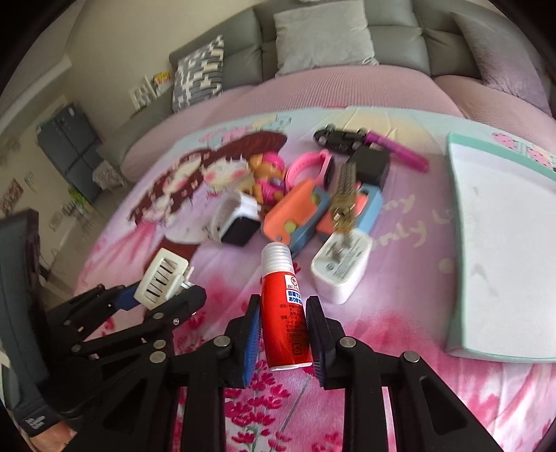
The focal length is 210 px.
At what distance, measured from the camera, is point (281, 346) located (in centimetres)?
9.3

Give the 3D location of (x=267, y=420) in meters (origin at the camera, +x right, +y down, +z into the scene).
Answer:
(-0.010, 0.121, 0.112)

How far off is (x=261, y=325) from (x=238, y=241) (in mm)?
113

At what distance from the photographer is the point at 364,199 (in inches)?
6.94

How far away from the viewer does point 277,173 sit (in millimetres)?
228

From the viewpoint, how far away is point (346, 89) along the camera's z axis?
39.9cm

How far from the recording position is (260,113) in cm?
44.8

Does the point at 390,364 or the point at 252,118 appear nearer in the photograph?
the point at 390,364

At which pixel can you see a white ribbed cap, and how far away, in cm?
[277,258], 12.6 cm

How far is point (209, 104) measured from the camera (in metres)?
0.780

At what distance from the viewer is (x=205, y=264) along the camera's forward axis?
0.697 feet

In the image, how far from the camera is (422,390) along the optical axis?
4.6 cm

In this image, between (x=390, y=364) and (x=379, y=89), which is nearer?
(x=390, y=364)

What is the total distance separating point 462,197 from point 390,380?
0.162 meters

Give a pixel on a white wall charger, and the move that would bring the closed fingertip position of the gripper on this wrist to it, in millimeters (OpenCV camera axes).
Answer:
(342,267), offset (36, -23, -2)

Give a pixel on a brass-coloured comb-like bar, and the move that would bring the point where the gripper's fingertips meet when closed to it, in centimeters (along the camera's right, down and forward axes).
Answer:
[344,194], offset (4.2, -7.2, 1.1)

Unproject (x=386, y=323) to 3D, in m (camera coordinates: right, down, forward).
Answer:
(0.074, 0.054, 0.130)

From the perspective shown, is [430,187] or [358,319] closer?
[358,319]

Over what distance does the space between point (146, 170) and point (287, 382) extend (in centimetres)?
108.5

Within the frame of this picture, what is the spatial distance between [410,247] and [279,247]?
110 millimetres

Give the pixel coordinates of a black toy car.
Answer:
(338, 137)
